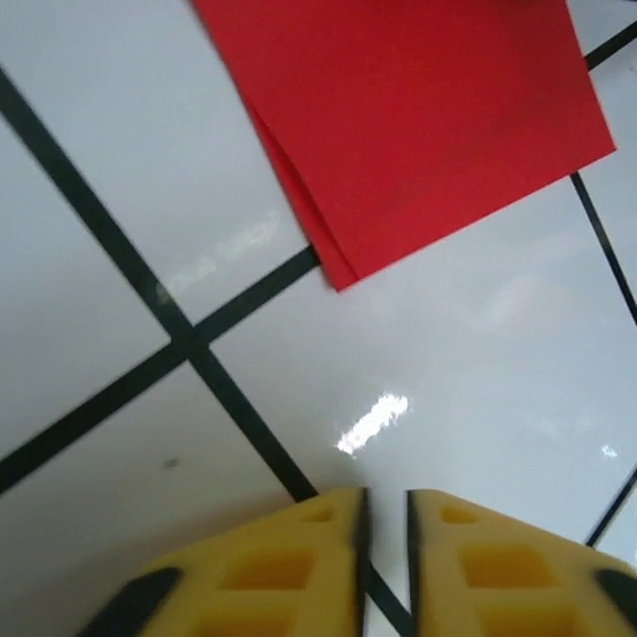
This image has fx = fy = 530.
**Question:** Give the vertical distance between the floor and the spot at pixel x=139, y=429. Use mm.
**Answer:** 0 millimetres

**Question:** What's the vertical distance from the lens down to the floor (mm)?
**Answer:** 86 millimetres

